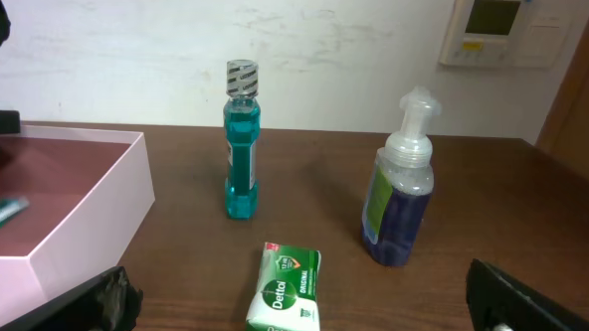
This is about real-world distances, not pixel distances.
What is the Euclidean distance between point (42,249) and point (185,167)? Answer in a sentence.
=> The segment joining point (42,249) and point (185,167) has a length of 28.3 cm.
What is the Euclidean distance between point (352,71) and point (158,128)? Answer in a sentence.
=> The segment joining point (352,71) and point (158,128) has a length of 37.3 cm.
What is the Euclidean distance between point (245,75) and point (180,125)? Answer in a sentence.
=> The segment joining point (245,75) and point (180,125) has a length of 34.1 cm.
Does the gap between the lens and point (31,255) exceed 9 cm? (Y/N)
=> Y.
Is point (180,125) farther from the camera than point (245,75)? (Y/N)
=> Y.
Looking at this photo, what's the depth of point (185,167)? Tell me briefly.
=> The distance between the lens and point (185,167) is 47.9 cm.
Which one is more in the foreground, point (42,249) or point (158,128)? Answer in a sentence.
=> Looking at point (42,249) and point (158,128), the camera sits closer to point (42,249).
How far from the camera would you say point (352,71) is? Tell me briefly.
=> Judging by eye, point (352,71) is 58.7 cm from the camera.
